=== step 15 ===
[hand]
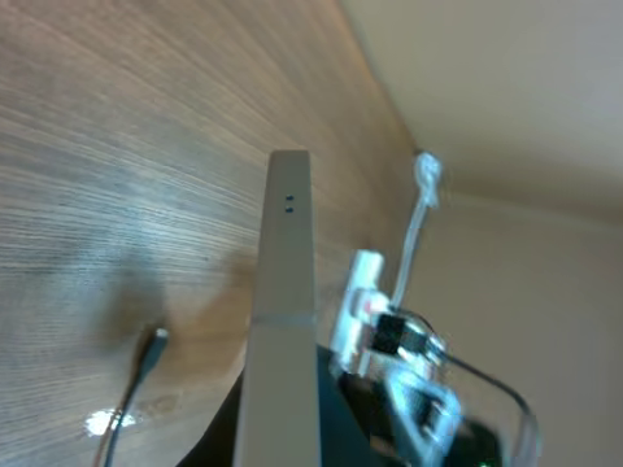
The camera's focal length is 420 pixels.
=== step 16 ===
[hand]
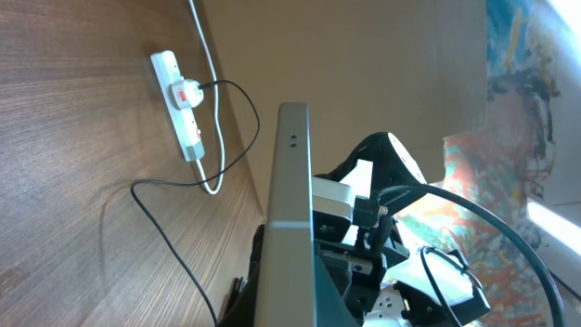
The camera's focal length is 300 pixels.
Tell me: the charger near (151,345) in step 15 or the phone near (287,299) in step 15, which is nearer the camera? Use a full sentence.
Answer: Out of the charger near (151,345) in step 15 and the phone near (287,299) in step 15, closest to the camera is the phone.
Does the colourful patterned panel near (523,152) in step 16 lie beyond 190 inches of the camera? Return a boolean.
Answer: false
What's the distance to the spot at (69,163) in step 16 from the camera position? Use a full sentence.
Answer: The z-distance from the camera to the spot at (69,163) in step 16 is 12.4 inches.
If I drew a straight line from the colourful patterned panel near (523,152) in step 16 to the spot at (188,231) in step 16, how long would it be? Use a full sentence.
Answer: Going straight from the colourful patterned panel near (523,152) in step 16 to the spot at (188,231) in step 16 covers 117.0 inches.
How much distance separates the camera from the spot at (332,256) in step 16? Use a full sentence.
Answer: Along the camera's viewing axis, the spot at (332,256) in step 16 is 8.6 inches out.
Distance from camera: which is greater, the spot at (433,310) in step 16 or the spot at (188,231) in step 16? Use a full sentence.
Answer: Of the spot at (433,310) in step 16 and the spot at (188,231) in step 16, the one farther from the camera is the spot at (188,231) in step 16.
